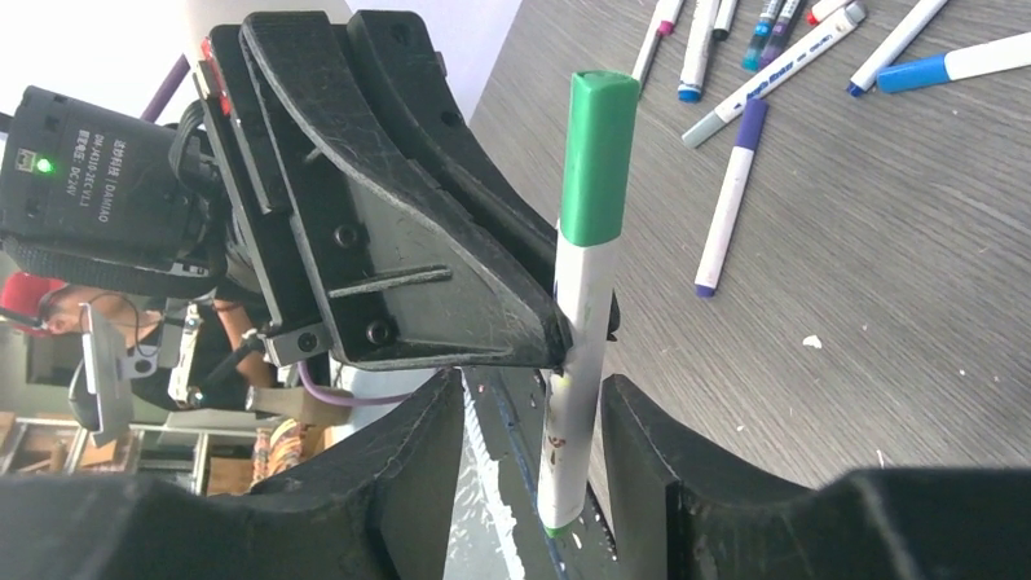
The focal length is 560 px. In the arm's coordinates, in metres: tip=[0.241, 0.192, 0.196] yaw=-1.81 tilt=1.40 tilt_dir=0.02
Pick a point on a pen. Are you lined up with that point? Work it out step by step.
Pen: at (603, 89)
Spot straight below the gripper: (877, 449)
Error right in the picture ≈ 0.069 m, after correcting for the viewing angle (in raw pixels, the point is left of the landing spot)
Error up in the picture ≈ 0.030 m
Picture right, in the arm's axes = (cos(yaw), sin(yaw)) = (cos(-1.81), sin(-1.81)) = (-0.237, -0.972)
Picture up, in the arm's axes = (-sin(yaw), cos(yaw)) = (0.972, -0.237)
Move = error right × picture right + error up × picture up = 0.069 × (-0.237, -0.972) + 0.030 × (0.972, -0.237) = (0.013, -0.074) m
Goal = tip + move = (0.241, 0.192) + (0.013, -0.074) = (0.254, 0.118) m
Distance to move = √(0.013² + (-0.074)²) = 0.075 m
Lined up (within 0.02 m)? 0.075 ≥ 0.02, so no
